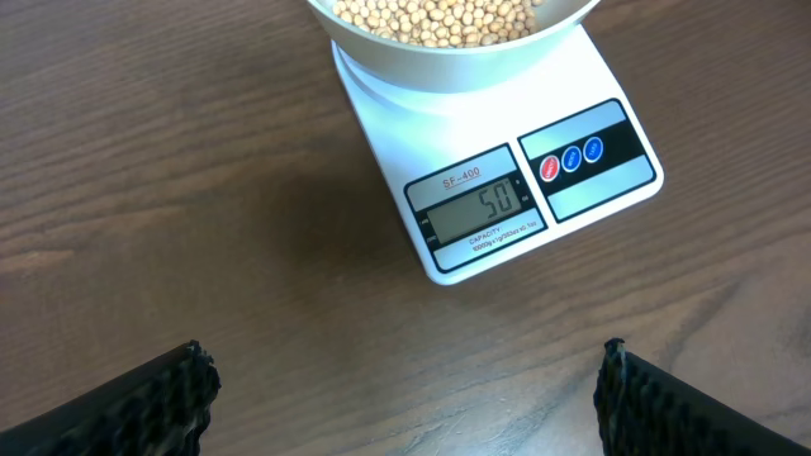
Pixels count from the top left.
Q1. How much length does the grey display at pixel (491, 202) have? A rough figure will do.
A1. 5cm

